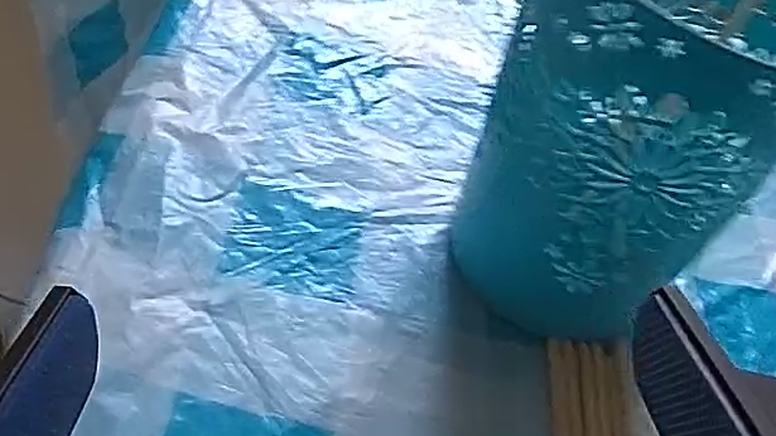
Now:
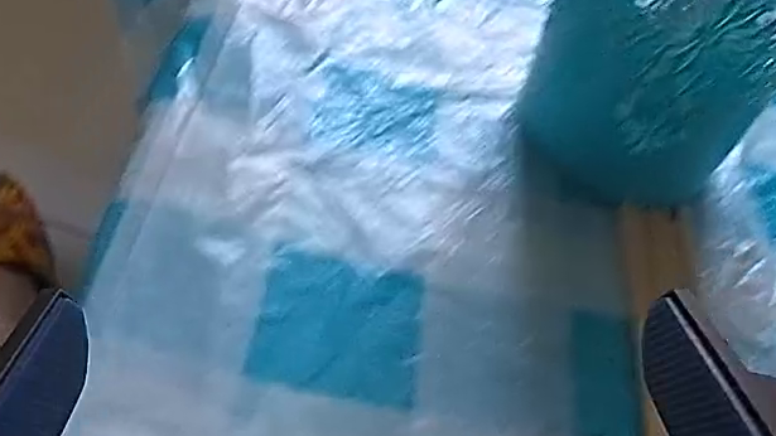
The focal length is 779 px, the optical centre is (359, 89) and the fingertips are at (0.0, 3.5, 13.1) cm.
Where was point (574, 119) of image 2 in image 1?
[503, 255]
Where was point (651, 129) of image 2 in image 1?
[583, 271]
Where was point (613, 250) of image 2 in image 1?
[542, 390]
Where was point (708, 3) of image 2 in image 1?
[646, 150]
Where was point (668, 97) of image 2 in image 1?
[600, 242]
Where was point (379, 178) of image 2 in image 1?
[290, 319]
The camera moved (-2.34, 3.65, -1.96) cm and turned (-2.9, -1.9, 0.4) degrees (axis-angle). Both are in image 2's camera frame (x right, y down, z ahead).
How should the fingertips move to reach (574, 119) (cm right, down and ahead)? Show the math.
Match in image 1: (503, 255)
Lens distortion: small
Without the rotation = (503, 255) rotated by (2.9, 1.9, -0.4) degrees = (529, 214)
Parallax in y = 214 - 119 = 95 px
Pixels from centre = 214 - 89 = 125 px
Depth = (focal length * move down - pixels from centre * move ahead) / parallax = (779 * 3.65 - 125 * (-1.96)) / 95 = (2843.35 - (-245)) / 95 = 3088.35 / 95 = 32.5 cm
Right of the camera ≈ 9.2 cm
Down from the camera ≈ 1.3 cm
From the fingertips = (right, down, depth) - fingertips = (9.2, 1.3, 32.5) - (0.0, 3.5, 13.1) = (9.2, -2.2, 19.4) cm
Would the fingertips close on that exact spot? no
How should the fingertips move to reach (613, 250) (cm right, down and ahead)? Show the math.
Match in image 1: (542, 390)
Lens distortion: too large to triangulate
Depth by eye ≈ 30.2 cm
Right of the camera ≈ 10.4 cm
Down from the camera ≈ 6.6 cm
From the fingertips = (right, down, depth) - fingertips = (10.4, 6.6, 30.2) - (0.0, 3.5, 13.1) = (10.4, 3.1, 17.1) cm
Would the fingertips close on that exact spot? no
